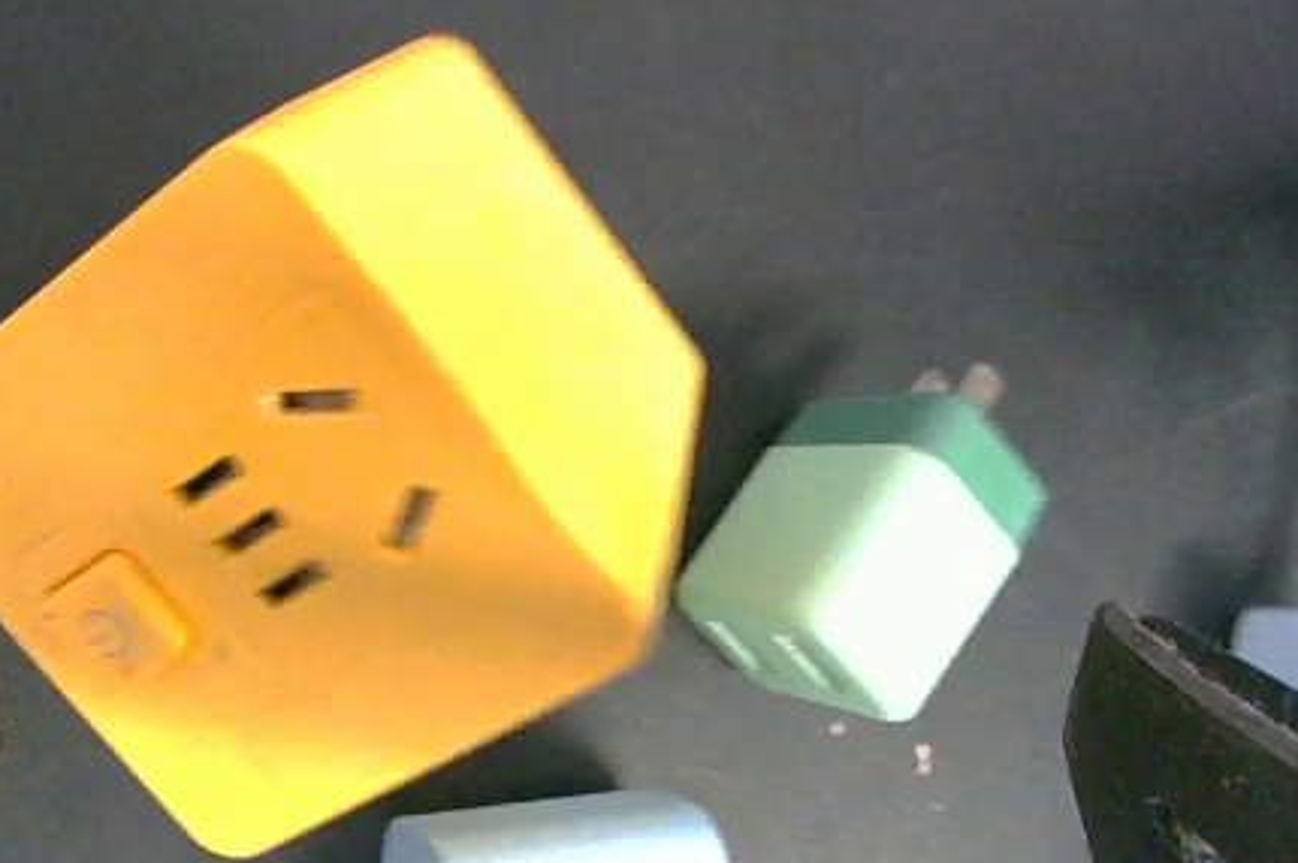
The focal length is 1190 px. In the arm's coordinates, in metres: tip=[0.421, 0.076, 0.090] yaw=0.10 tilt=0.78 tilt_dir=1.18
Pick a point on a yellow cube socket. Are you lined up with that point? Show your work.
Yellow cube socket: at (315, 478)
Where the gripper would land if it went straight down: (480, 664)
Offset right in the image ≈ -0.016 m
Offset up in the image ≈ 0.016 m
Image right, in the arm's axes = (cos(yaw), sin(yaw)) = (cos(0.10), sin(0.10)) = (0.995, 0.100)
Image up, in the arm's axes = (-sin(yaw), cos(yaw)) = (-0.100, 0.995)
Move = offset right × image right + offset up × image up = -0.016 × (0.995, 0.100) + 0.016 × (-0.100, 0.995) = (-0.018, 0.014) m
Target = tip + move = (0.421, 0.076) + (-0.018, 0.014) = (0.403, 0.090) m
Distance to move = √((-0.018)² + 0.014²) = 0.023 m
Lined up (within 0.02 m)? 0.023 ≥ 0.02, so no
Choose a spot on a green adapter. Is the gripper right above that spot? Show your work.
Green adapter: at (870, 538)
Where the gripper would land if it went straight down: (480, 664)
Offset right in the image ≈ 0.074 m
Offset up in the image ≈ 0.011 m
Image right, in the arm's axes = (cos(yaw), sin(yaw)) = (cos(0.10), sin(0.10)) = (0.995, 0.100)
Image up, in the arm's axes = (-sin(yaw), cos(yaw)) = (-0.100, 0.995)
Move = offset right × image right + offset up × image up = 0.074 × (0.995, 0.100) + 0.011 × (-0.100, 0.995) = (0.073, 0.018) m
Target = tip + move = (0.421, 0.076) + (0.073, 0.018) = (0.494, 0.094) m
Distance to move = √(0.073² + 0.018²) = 0.075 m
Lined up (within 0.02 m)? 0.075 ≥ 0.02, so no
